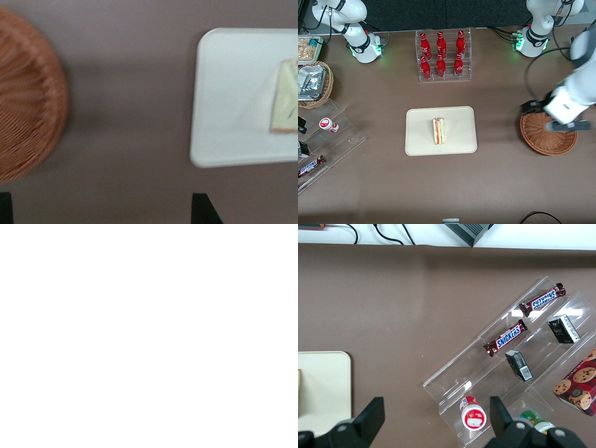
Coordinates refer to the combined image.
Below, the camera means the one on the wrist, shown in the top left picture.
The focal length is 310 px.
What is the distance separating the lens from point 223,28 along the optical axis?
549 mm

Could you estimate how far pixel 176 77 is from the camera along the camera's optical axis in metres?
0.56

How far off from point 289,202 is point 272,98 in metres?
0.25

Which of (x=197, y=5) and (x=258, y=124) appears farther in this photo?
(x=258, y=124)

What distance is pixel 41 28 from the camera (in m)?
0.48

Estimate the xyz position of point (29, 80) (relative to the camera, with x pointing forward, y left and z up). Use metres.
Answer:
(0.488, 0.195, 0.051)

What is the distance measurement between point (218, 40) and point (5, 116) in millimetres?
391

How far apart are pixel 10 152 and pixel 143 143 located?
23.6 centimetres

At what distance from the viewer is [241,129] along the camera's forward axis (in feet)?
2.04

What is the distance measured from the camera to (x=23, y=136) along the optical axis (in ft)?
1.68

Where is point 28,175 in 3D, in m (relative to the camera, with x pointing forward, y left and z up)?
(0.556, 0.221, -0.117)

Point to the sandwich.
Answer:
(297,99)

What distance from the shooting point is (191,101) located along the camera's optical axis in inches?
22.83

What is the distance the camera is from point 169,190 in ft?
2.07

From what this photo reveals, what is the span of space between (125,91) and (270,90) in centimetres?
28.3

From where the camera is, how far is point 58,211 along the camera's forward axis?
0.59 meters

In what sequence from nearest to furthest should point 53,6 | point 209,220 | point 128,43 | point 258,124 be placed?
point 209,220 < point 53,6 < point 128,43 < point 258,124

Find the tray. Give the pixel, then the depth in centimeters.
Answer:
(227,102), 59.6 centimeters

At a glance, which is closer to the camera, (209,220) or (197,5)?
(209,220)
